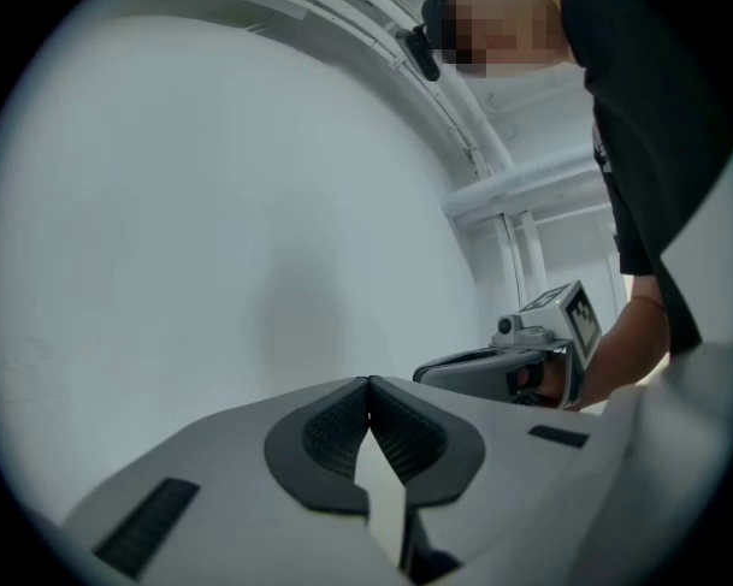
[request] How far does the spot at x=311, y=176 lie from the point of view of this shot? Roughly is fine.
[reply] Around 21 inches.
[request] Report the depth difference of the spot at x=355, y=268 with respect to the spot at x=223, y=326. Roughly is fine.
[reply] Around 10 inches.
[request] What's the range from the camera to the spot at x=495, y=143? Roughly is fine.
[reply] Around 35 inches.
[request] Is the spot at x=488, y=182 at a shallower depth than the spot at x=216, y=311? Write 1 for yes and 0 for no.
[reply] 0
[request] I'd like the distance from the camera to the spot at x=449, y=235. Roughly is fine.
[reply] Around 46 inches.
[request] Not the pixel distance, the real one: how far is the spot at x=495, y=143 from the spot at x=223, y=326? Roughly is fine.
[reply] Around 68 inches.
[request] If you stretched a string from the spot at x=355, y=268 straight to the spot at x=449, y=235, how long would it be? Roughly is fine.
[reply] Around 36 inches.
